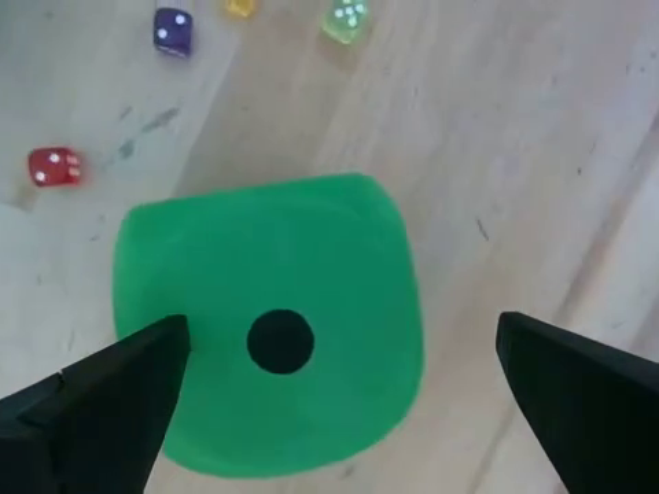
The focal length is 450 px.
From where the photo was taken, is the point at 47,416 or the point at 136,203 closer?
the point at 47,416

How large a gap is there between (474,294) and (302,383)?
114mm

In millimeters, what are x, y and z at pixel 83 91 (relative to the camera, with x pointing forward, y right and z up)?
(158, -91, 58)

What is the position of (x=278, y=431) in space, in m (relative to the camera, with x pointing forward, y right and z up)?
(0.114, -0.014, -0.048)

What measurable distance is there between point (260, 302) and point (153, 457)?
41 millimetres

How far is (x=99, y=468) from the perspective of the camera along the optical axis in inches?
2.68

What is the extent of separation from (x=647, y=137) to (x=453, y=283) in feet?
0.372

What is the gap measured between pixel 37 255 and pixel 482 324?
0.187 meters

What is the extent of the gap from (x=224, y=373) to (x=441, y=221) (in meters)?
0.121

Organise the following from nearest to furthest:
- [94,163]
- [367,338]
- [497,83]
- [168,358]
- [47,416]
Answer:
1. [47,416]
2. [168,358]
3. [367,338]
4. [94,163]
5. [497,83]

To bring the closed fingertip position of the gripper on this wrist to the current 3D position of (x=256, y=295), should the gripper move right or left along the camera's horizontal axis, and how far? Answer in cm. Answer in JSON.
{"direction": "left", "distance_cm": 2.1}

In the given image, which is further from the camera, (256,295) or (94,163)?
(94,163)

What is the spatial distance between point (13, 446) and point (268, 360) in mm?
65

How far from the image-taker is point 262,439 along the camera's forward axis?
11.3 cm

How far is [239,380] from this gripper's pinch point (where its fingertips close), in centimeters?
2.9

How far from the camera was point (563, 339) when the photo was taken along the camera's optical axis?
0.091 meters

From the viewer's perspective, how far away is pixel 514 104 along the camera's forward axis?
19.7cm

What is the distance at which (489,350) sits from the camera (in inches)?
8.13

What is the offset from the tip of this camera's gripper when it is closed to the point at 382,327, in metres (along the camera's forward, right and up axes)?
(0.007, 0.011, -0.001)

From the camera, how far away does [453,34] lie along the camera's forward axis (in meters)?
0.188

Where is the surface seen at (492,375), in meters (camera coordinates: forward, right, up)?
(0.208, 0.074, -0.059)

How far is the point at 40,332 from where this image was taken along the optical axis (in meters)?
0.163

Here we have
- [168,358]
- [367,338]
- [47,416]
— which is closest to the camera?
[47,416]

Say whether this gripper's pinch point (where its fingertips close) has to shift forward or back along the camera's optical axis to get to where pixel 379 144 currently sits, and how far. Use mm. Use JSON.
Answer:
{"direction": "forward", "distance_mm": 76}

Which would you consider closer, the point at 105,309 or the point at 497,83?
the point at 105,309

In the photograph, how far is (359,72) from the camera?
0.593 feet

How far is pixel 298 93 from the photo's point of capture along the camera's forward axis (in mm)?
176
